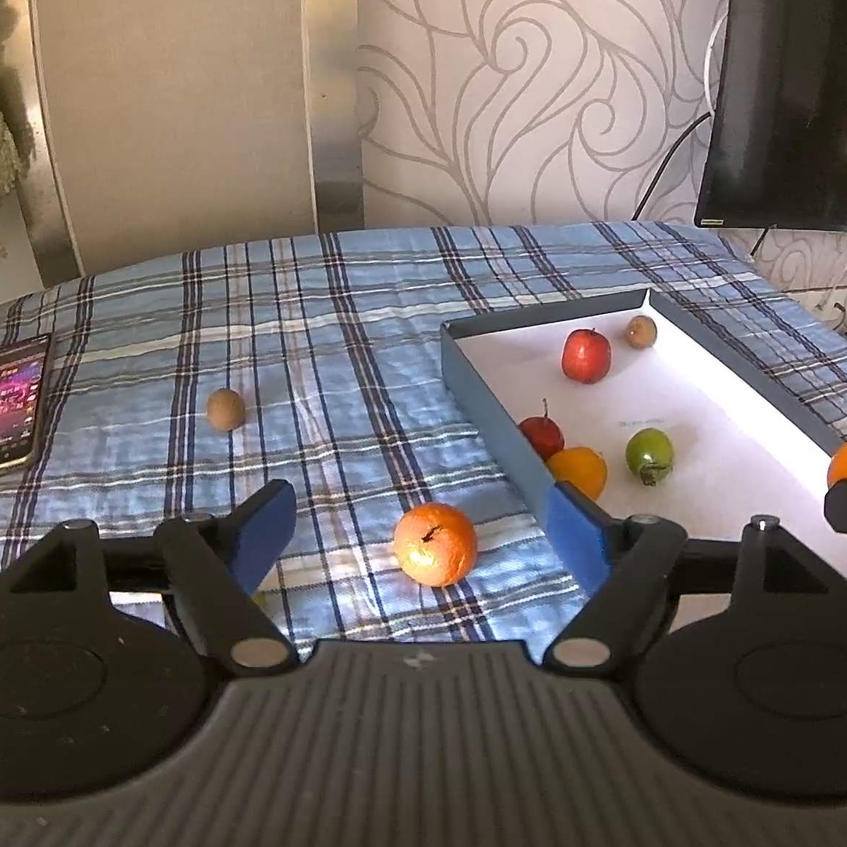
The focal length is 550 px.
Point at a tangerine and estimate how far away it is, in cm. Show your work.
Location: (435, 545)
Edge pixels: (398, 563), (473, 526)
Size in pixels = √((473 − 398)² + (563 − 526)²) = 84 px
Physical size ≈ 3.7 cm
Depth = focal length × physical size ÷ size in pixels = 550 × 3.7 ÷ 84 = 24.2 cm
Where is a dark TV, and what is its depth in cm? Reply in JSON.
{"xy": [839, 75], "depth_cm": 55.3}
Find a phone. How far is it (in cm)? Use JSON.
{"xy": [5, 406], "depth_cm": 31.1}
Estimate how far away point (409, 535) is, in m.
0.23
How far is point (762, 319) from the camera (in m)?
0.43
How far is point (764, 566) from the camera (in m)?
0.07
